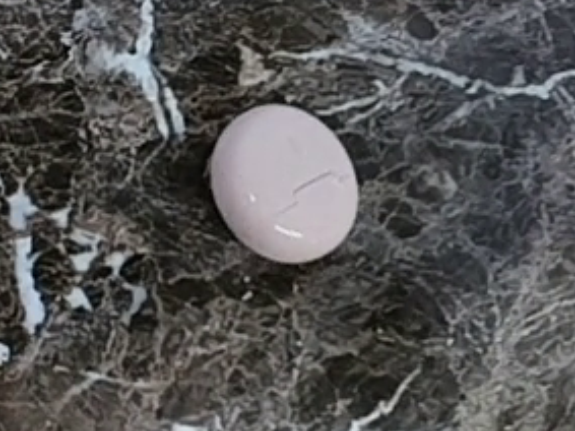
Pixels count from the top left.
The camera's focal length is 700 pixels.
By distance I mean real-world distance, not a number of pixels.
The straight-line distance between the spot at (61, 104) and the spot at (305, 25) is 10 centimetres.
Along the camera's viewing axis, the spot at (135, 94) is 21 centimetres out.
The spot at (567, 147) sits 31 centimetres from the camera.
Judging by eye, the spot at (322, 263) is 23 centimetres from the camera.
From the camera, the spot at (309, 401) is more distant than the spot at (55, 255) by 3 centimetres.
From where the picture was taken, the spot at (61, 104) is about 20 centimetres away.
The spot at (305, 25) lies at roughly 25 centimetres from the camera.
